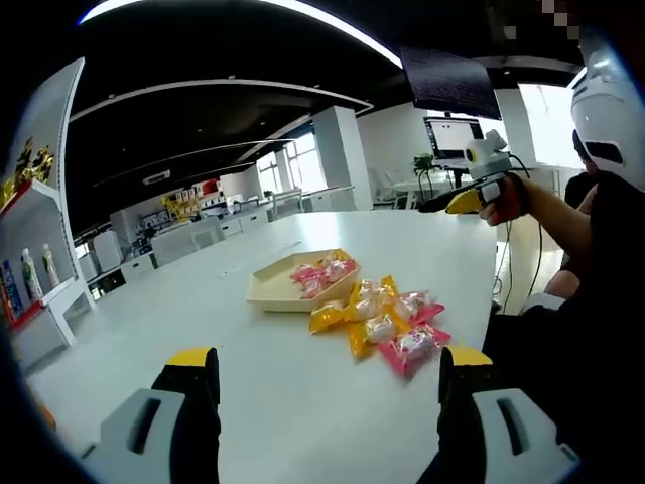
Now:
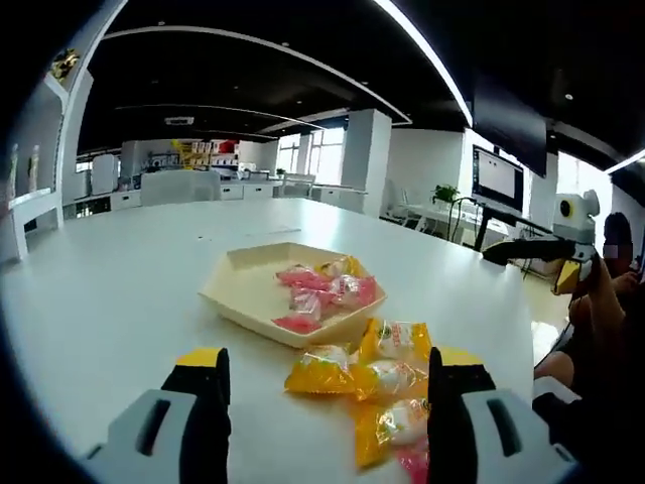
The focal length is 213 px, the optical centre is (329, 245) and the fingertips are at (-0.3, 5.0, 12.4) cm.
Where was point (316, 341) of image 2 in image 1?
[321, 302]
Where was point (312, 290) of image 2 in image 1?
[314, 277]
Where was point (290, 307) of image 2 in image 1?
[303, 290]
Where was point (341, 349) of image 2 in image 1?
[336, 302]
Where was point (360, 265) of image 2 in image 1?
[344, 253]
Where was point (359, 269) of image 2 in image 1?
[343, 255]
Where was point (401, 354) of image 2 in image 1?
[373, 295]
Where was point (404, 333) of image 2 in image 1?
[375, 284]
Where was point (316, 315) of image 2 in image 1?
[319, 289]
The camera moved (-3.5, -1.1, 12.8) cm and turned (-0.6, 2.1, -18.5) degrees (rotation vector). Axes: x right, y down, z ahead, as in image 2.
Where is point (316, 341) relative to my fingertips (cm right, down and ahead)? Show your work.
Same point in image 1: (321, 302)
Lens distortion: too large to triangulate
Depth by eye ~ 16.2 cm
Right of the camera ~ -1.0 cm
Down from the camera ~ 7.9 cm
Offset = (right, down, depth) - fingertips = (-1.0, 7.9, 16.2) - (-0.3, 5.0, 12.4) = (-0.7, 2.9, 3.8) cm
Between the fingers? no
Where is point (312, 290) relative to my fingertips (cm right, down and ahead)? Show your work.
Same point in image 1: (314, 277)
Lens distortion: small
Without the rotation = (314, 277) rotated by (0.6, -2.1, 18.5) degrees = (297, 267)
Parallax in y = 267 - 290 = -23 px
Pixels from centre = 267 - 245 = 22 px
Depth = (focal length * move down - pixels from centre * move ahead) / parallax = (213 * (-1.1) - 22 * 12.8) / (-23) = (-234.3 - 281.6) / (-23) = -515.9 / (-23) = 22.4 cm
Right of the camera ~ -1.7 cm
Down from the camera ~ 4.9 cm
Offset = (right, down, depth) - fingertips = (-1.7, 4.9, 22.4) - (-0.3, 5.0, 12.4) = (-1.4, -0.1, 10.0) cm
Between the fingers? no
